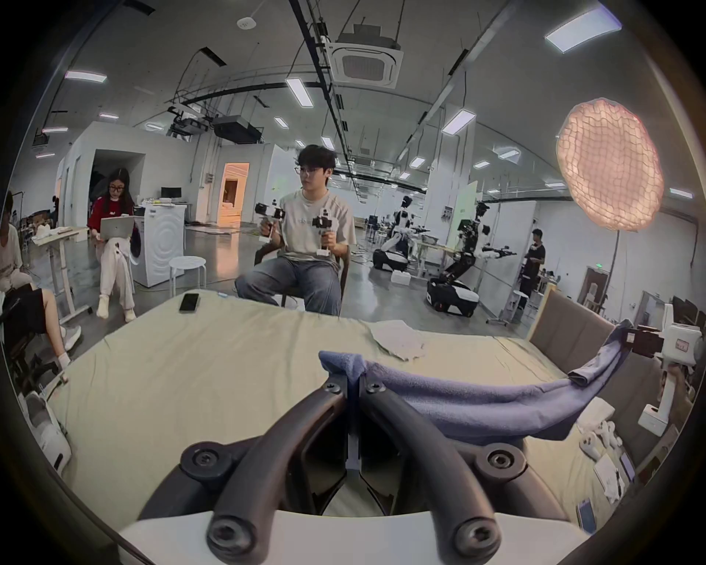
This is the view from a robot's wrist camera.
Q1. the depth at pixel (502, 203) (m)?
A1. Somewhere near 2.66 m.

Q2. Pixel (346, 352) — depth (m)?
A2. Somewhere near 0.69 m.

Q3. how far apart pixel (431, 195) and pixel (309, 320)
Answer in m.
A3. I'd say 5.57 m.

